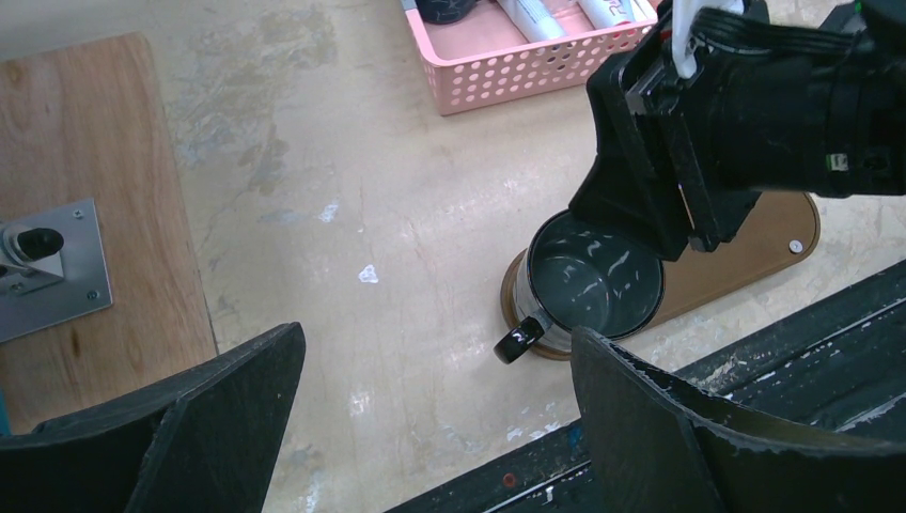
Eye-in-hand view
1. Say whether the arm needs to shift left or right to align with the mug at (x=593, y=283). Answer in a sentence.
The lateral correction needed for the mug at (x=593, y=283) is to the right.
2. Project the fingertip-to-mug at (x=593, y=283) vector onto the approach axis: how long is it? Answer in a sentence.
Measured along the approach axis, the fingertips are short of the mug at (x=593, y=283) by 14.4 centimeters.
